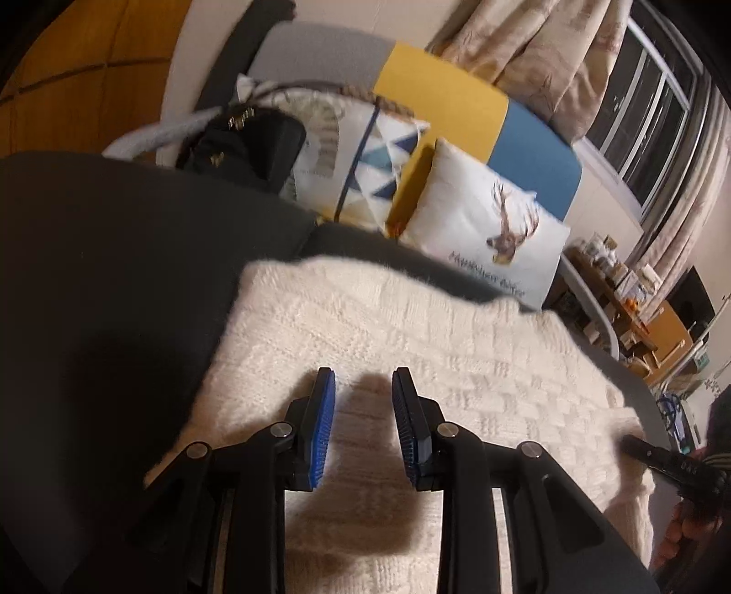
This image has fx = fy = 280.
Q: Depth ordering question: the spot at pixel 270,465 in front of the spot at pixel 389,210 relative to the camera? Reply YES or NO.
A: YES.
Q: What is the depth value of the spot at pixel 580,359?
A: 0.243 metres.
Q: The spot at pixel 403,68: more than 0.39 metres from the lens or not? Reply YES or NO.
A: YES.
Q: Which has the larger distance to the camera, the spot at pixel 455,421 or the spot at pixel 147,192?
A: The spot at pixel 147,192.
